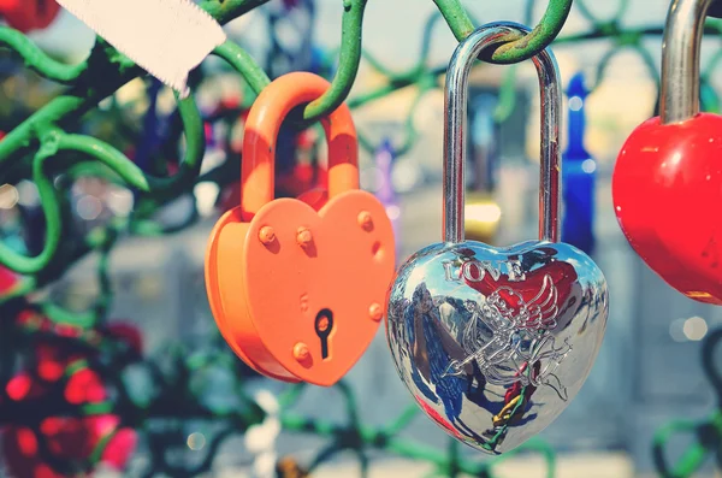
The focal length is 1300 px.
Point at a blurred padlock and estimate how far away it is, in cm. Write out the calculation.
Position in the image: (483, 173)
Edge pixels: (481, 241), (484, 94)
Size in pixels = √((484 - 481)² + (241 - 94)²) = 147 px
Actual size ≈ 7.3 cm
Distance = focal length × actual size / size in pixels = 1300 × 7.3 / 147 = 64.6 cm
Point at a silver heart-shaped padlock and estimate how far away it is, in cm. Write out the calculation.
Position in the image: (495, 296)
Edge pixels: (491, 452), (506, 22)
Size in pixels = √((506 - 491)² + (452 - 22)²) = 430 px
Actual size ≈ 10.1 cm
Distance = focal length × actual size / size in pixels = 1300 × 10.1 / 430 = 30.5 cm
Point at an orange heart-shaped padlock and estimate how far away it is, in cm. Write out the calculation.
Position in the image: (300, 253)
Edge pixels: (297, 72), (300, 381)
Size in pixels = √((300 - 297)² + (381 - 72)²) = 309 px
Actual size ≈ 8.1 cm
Distance = focal length × actual size / size in pixels = 1300 × 8.1 / 309 = 34.1 cm
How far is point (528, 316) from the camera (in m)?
0.302
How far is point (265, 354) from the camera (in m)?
0.331
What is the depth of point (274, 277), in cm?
32.9
